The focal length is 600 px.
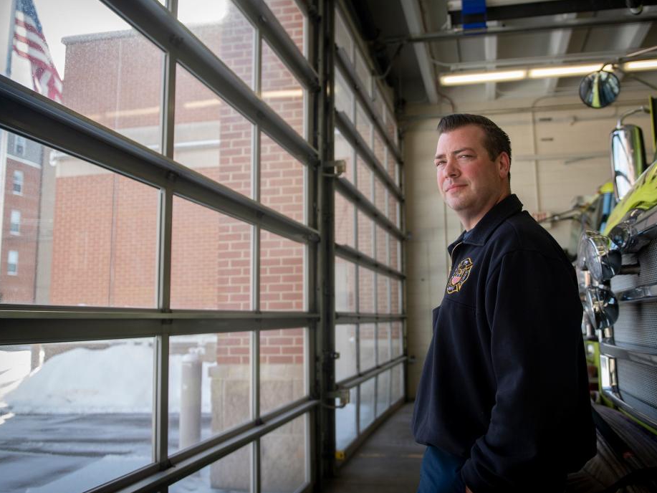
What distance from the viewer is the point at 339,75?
277 inches

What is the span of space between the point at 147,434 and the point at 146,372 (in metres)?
0.29

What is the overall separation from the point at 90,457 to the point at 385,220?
7124 mm

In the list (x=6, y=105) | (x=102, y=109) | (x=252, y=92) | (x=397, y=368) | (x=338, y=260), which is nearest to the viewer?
(x=6, y=105)

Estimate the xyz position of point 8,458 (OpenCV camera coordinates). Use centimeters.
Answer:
(-108, 72, 213)

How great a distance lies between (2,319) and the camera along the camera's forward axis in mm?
2059

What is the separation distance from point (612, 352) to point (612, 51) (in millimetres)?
7855

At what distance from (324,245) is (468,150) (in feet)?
12.2

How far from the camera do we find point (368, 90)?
8917 millimetres

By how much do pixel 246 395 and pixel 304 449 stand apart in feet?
4.49

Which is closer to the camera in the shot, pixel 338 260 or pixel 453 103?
pixel 338 260

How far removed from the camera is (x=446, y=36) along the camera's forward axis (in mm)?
8019

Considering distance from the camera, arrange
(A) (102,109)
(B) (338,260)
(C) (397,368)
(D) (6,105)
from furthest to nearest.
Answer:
1. (C) (397,368)
2. (B) (338,260)
3. (A) (102,109)
4. (D) (6,105)

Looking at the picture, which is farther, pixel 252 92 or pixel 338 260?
pixel 338 260

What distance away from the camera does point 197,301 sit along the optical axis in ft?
11.4

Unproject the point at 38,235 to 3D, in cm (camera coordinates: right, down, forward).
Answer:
(-107, -4, 232)

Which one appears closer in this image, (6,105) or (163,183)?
(6,105)

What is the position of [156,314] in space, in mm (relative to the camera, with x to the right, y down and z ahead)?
(-809, 323, 2918)

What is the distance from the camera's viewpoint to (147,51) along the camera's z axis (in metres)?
3.04

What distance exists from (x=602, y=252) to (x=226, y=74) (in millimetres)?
2361

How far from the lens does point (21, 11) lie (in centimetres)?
224

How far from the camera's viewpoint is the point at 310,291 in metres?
5.41

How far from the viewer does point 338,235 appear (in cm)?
644
